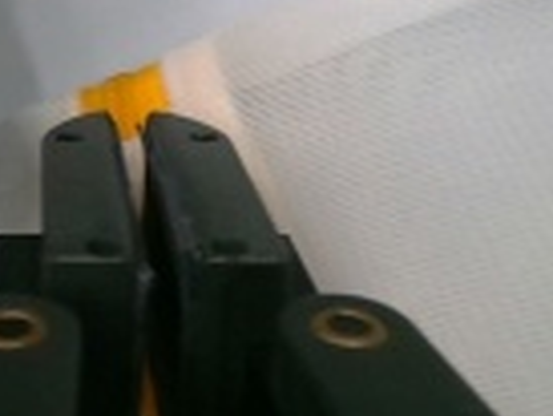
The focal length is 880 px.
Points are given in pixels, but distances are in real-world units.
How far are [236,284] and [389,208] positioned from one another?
4.4 cm

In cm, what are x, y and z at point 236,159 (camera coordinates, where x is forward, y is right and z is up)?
(8.6, -0.4, 0.5)

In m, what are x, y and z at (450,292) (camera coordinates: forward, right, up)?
(0.107, 0.018, -0.009)

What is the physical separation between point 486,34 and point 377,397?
0.069 metres

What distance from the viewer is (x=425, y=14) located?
11.9 cm

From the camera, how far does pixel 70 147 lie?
0.280 feet

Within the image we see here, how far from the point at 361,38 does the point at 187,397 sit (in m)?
0.061

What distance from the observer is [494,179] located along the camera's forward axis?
0.363ft

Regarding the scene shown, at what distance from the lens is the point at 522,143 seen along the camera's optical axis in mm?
112

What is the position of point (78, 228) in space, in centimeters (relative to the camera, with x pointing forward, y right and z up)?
(7.3, -1.7, -0.2)

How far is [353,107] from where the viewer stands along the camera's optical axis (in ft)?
0.381

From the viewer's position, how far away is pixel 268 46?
0.121m

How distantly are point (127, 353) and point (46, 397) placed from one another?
0.015 metres

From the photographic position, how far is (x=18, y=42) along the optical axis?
0.140 metres

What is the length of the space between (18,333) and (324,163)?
0.192ft

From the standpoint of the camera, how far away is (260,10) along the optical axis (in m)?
0.137

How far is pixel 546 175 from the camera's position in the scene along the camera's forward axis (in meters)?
0.110
